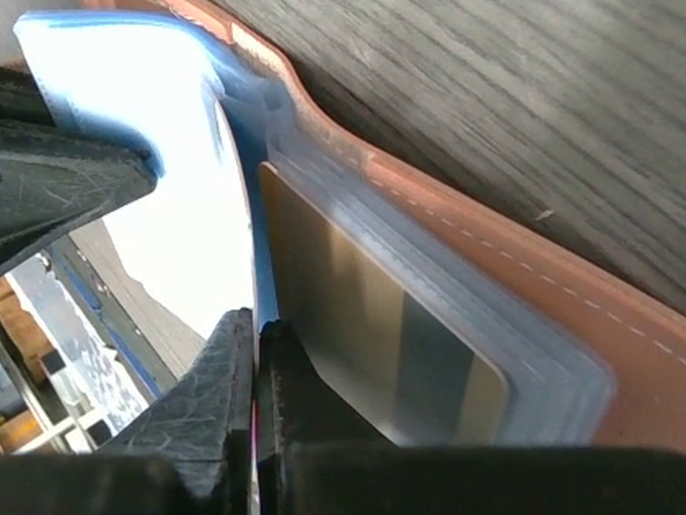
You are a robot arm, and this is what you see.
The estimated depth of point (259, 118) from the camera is 12.5 cm.
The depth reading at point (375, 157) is 10.8 cm.
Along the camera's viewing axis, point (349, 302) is 12.7 cm out.
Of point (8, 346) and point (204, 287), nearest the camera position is point (204, 287).
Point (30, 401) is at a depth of 368.1 cm.
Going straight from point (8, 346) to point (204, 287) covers 410.1 cm.
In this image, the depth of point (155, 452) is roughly 7.7 cm.
